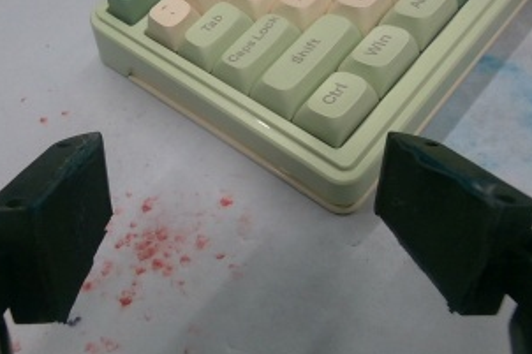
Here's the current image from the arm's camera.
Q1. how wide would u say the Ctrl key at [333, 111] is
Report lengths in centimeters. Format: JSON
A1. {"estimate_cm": 2.2}

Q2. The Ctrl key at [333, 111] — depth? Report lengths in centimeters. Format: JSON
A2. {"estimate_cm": 11.6}

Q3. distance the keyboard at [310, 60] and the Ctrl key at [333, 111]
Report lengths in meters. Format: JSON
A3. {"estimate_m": 0.022}

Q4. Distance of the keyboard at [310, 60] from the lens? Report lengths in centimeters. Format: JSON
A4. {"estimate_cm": 12.6}

